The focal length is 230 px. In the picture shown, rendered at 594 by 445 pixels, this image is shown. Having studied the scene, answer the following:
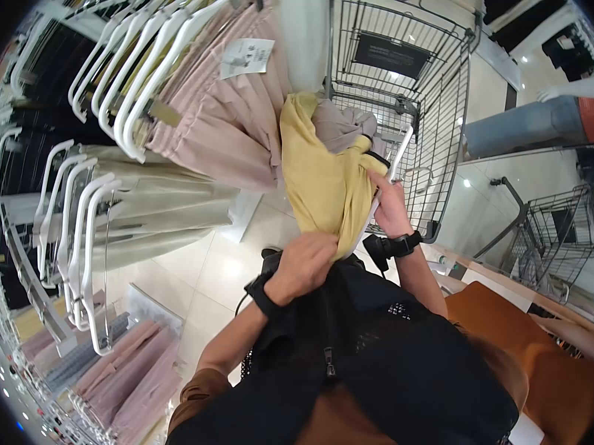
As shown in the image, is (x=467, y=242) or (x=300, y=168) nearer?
(x=300, y=168)

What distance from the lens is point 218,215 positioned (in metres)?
1.211

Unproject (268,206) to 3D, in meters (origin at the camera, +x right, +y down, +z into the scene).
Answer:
(-0.174, -0.094, 1.364)

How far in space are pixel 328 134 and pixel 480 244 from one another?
1477mm

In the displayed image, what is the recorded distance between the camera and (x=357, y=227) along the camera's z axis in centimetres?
36.5

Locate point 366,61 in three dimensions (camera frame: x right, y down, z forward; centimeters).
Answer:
(25.3, -60.3, 66.7)

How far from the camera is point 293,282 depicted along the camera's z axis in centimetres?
34.4

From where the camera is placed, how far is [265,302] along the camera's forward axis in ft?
1.235

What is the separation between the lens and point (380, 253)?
39.3cm

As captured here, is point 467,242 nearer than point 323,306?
No

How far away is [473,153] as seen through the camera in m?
1.133

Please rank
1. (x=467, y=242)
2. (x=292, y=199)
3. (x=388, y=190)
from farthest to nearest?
(x=467, y=242)
(x=292, y=199)
(x=388, y=190)

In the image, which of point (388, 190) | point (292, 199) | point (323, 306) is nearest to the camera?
point (323, 306)

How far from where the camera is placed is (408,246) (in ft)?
1.174

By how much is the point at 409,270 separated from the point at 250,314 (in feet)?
0.932

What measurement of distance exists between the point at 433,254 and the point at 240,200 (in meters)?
1.309

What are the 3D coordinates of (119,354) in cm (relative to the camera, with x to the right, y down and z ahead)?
(-117.8, 85.5, 95.3)

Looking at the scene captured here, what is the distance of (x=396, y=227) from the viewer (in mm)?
367

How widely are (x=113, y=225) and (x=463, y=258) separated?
1790mm

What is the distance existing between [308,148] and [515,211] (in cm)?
185.8

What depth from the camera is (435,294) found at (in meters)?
0.343

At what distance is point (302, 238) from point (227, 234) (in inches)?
45.04
